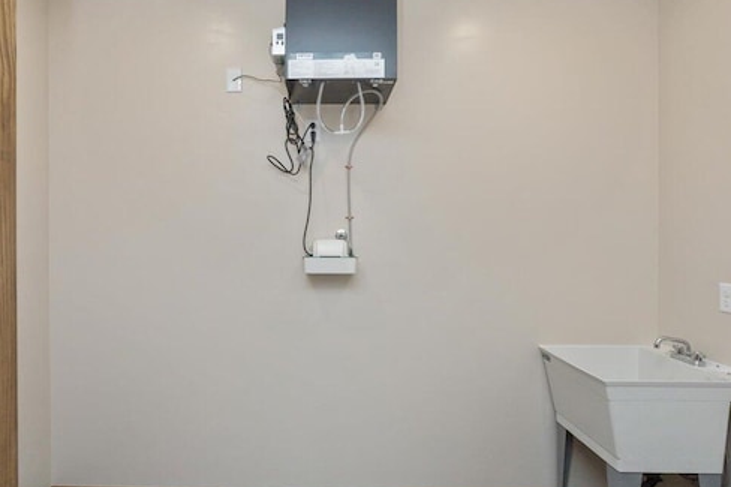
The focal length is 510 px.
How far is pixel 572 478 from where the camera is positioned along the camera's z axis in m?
2.53

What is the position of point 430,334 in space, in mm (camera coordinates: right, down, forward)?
(316, 444, 2521)

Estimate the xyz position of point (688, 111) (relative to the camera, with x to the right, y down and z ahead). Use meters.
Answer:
(1.42, -0.58, 2.28)

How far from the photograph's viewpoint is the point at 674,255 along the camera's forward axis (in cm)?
239

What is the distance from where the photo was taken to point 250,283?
98.6 inches

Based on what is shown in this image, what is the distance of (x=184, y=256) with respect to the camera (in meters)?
2.50

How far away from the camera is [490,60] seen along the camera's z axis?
8.12ft

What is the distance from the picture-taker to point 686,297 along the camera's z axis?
2.32m

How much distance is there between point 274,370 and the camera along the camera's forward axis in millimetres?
2523

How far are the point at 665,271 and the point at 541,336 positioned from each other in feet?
2.12

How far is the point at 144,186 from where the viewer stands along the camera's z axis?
2480 mm

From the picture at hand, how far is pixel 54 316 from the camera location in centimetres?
251

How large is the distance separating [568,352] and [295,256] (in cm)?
138

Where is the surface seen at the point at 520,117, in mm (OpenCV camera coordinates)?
(750, -612, 2483)

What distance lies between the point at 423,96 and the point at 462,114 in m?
0.21

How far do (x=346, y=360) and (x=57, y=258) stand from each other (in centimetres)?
152

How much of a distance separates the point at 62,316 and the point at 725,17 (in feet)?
10.6

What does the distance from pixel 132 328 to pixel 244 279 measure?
0.61 m
